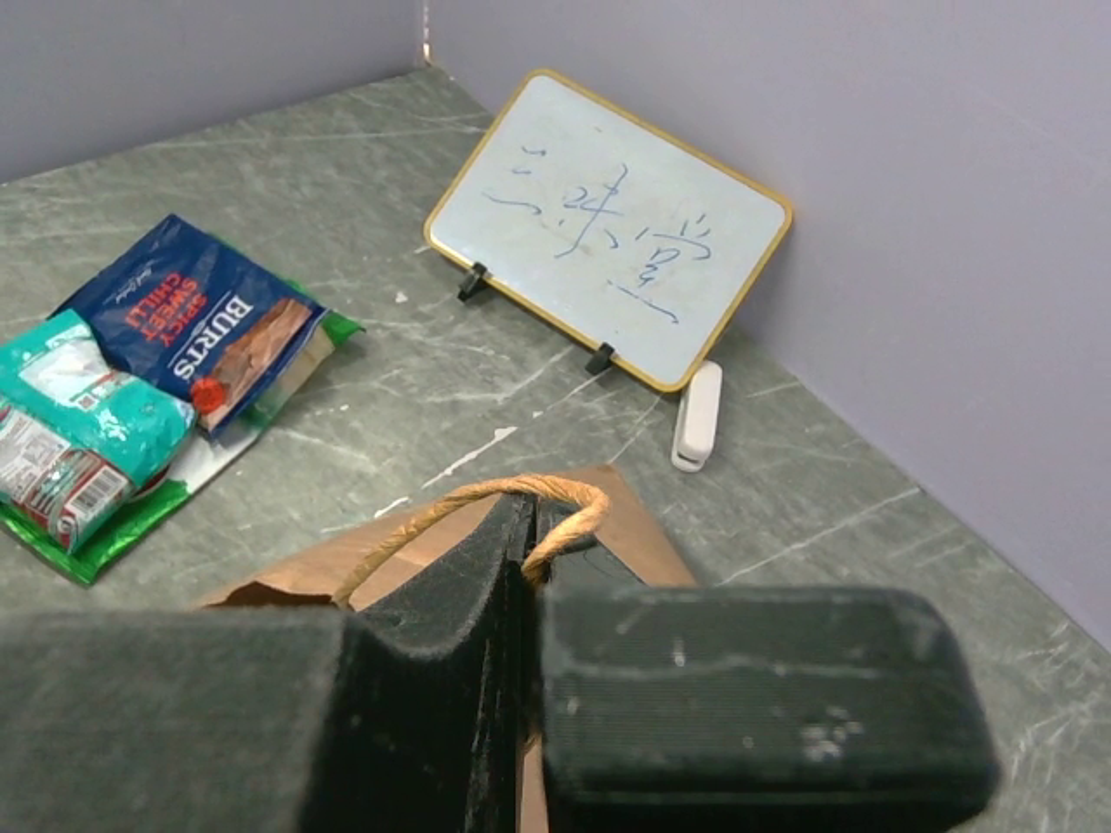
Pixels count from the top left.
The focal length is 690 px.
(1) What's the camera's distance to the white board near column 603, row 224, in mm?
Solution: 646 millimetres
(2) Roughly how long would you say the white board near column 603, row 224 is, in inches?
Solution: 11.6 inches
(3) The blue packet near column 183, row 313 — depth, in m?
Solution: 0.558 metres
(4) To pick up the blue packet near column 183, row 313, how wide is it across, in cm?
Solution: 12.8 centimetres
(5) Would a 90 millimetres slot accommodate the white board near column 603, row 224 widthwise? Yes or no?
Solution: No
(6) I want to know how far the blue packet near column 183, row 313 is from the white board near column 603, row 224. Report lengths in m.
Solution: 0.374 metres
